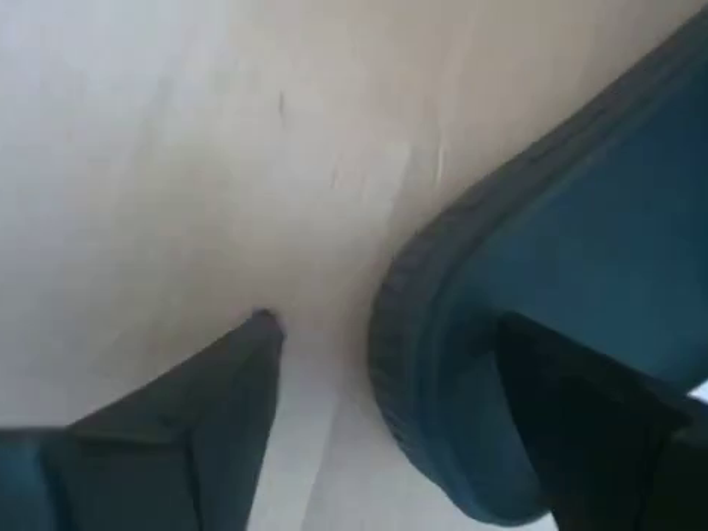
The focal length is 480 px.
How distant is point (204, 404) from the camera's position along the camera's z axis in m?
0.07

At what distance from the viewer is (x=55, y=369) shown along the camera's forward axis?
99 millimetres

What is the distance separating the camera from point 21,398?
0.10 metres

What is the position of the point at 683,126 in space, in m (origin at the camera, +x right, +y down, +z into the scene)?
(0.095, -0.040, 0.138)

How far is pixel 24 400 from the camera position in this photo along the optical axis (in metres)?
0.10

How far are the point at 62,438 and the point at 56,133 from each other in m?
0.08

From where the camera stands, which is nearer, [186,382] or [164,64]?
[186,382]

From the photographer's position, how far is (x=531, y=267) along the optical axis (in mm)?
123

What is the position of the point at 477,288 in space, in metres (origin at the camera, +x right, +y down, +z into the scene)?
(0.029, 0.005, 0.114)

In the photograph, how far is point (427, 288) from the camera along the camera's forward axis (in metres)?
0.11

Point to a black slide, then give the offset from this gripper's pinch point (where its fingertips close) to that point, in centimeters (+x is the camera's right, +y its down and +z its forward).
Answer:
(583, 280), offset (5.4, -1.4, 2.3)

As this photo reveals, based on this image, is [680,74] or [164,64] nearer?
[164,64]

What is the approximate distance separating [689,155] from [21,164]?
172 mm

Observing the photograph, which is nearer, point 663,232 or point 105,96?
point 105,96

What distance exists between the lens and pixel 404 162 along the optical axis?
124mm

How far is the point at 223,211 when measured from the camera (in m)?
0.11

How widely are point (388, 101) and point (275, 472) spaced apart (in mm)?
98

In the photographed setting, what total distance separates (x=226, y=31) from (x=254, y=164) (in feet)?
0.10
